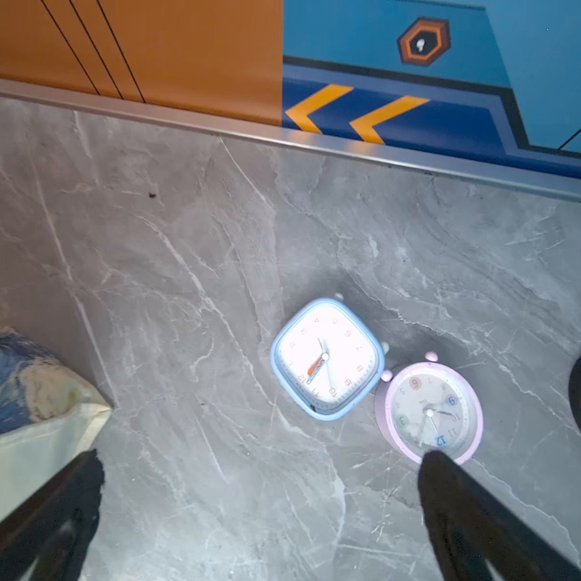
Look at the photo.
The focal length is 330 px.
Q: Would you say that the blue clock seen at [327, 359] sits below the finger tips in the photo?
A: No.
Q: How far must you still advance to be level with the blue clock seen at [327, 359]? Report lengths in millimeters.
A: 179 mm ahead.
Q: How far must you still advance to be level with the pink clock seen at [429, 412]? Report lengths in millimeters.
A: 152 mm ahead.
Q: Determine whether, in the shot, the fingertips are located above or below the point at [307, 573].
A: In the shot, the fingertips are above the point at [307, 573].
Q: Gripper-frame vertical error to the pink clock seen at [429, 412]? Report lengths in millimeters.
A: You'd move 139 mm down.
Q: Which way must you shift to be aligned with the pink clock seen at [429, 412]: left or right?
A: Right.
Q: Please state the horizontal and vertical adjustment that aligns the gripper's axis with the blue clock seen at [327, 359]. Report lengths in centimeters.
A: The gripper should go 5.9 cm to the right and 10.4 cm down.
